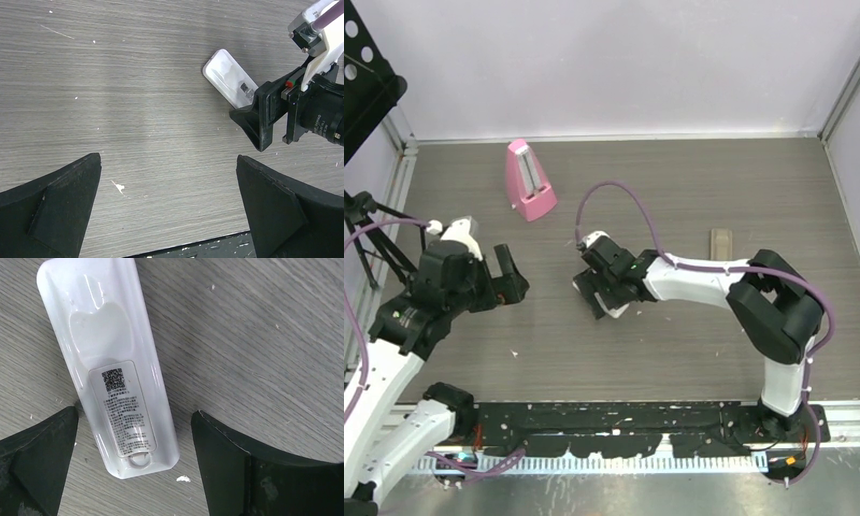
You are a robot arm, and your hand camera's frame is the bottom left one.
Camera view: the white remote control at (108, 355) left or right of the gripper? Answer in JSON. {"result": "left"}
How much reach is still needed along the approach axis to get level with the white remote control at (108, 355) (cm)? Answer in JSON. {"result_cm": 0.7}
